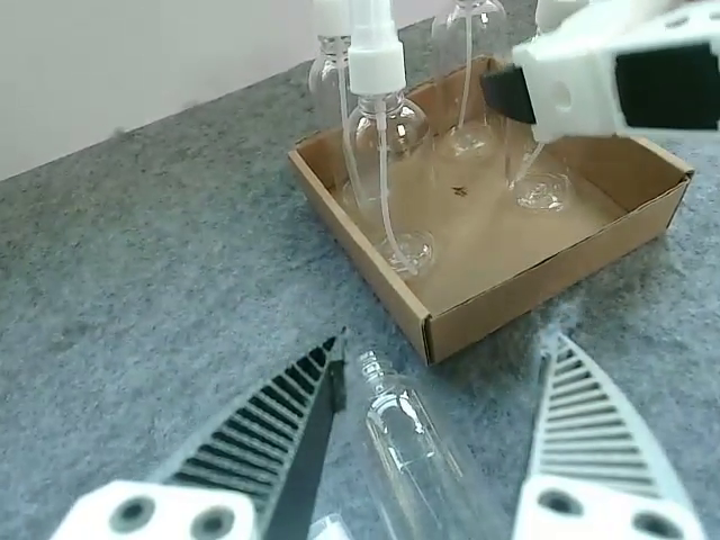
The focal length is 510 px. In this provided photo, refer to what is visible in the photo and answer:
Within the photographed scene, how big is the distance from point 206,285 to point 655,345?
238 mm

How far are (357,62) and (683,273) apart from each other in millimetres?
190

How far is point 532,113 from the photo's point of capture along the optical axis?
0.672 ft

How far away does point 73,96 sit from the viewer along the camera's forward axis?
0.396m

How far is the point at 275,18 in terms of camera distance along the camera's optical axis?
416mm

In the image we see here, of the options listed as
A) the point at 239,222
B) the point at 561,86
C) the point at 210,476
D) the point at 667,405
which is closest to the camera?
the point at 210,476

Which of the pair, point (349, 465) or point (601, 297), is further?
point (601, 297)

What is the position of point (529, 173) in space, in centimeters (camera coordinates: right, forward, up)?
(10.5, 31.3, 5.8)

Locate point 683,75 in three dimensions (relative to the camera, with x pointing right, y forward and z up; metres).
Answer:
(0.091, 0.142, 0.054)

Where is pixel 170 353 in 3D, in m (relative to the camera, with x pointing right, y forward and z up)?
(-0.102, 0.275, -0.046)

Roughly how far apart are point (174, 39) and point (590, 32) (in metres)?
0.329

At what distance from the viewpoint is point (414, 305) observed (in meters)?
0.218

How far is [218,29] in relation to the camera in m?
0.406

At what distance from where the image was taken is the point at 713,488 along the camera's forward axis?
0.633 ft

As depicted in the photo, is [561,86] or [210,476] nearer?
[210,476]

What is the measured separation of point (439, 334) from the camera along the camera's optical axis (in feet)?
0.730

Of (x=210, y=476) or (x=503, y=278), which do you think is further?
(x=503, y=278)

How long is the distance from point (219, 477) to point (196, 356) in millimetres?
197

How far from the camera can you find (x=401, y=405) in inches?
9.23

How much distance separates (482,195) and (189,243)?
7.35 inches

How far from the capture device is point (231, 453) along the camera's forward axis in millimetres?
91

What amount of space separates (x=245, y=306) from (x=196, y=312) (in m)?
0.029

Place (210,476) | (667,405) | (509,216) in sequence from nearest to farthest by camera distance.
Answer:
(210,476) < (667,405) < (509,216)
